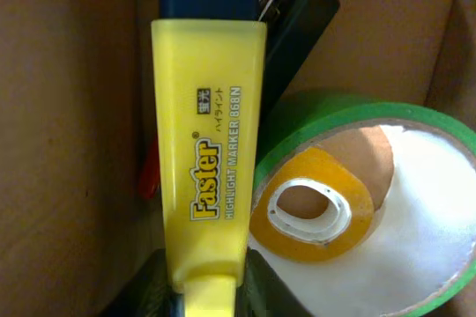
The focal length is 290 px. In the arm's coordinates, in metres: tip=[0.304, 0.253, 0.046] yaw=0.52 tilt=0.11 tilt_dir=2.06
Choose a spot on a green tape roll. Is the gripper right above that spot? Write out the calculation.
Green tape roll: pixel (448, 132)
Going straight down, the gripper lands at: (206, 262)
Gap right in the image ≈ 0.072 m
Gap up in the image ≈ 0.043 m
Image right, in the arm's axes = (cos(yaw), sin(yaw)) = (cos(0.52), sin(0.52)) = (0.868, 0.497)
Image up, in the arm's axes = (-sin(yaw), cos(yaw)) = (-0.497, 0.868)
Move = gap right * image right + gap up * image up = 0.072 * (0.868, 0.497) + 0.043 * (-0.497, 0.868) = (0.041, 0.073) m
New position = tip + move = (0.304, 0.253) + (0.041, 0.073) = (0.345, 0.326) m
Distance to move = sqrt(0.041^2 + 0.073^2) = 0.084 m
Lined up (within 0.02 m)? 0.084 >= 0.02, so no
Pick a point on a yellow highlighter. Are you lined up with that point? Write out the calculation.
Yellow highlighter: pixel (205, 151)
Going straight down, the gripper lands at: (206, 262)
Gap right in the image ≈ -0.001 m
Gap up in the image ≈ 0.043 m
Image right, in the arm's axes = (cos(yaw), sin(yaw)) = (cos(0.52), sin(0.52)) = (0.868, 0.497)
Image up, in the arm's axes = (-sin(yaw), cos(yaw)) = (-0.497, 0.868)
Move = gap right * image right + gap up * image up = -0.001 * (0.868, 0.497) + 0.043 * (-0.497, 0.868) = (-0.022, 0.037) m
New position = tip + move = (0.304, 0.253) + (-0.022, 0.037) = (0.282, 0.290) m
Distance to move = sqrt((-0.022)^2 + 0.037^2) = 0.043 m
Lined up (within 0.02 m)? 0.043 >= 0.02, so no
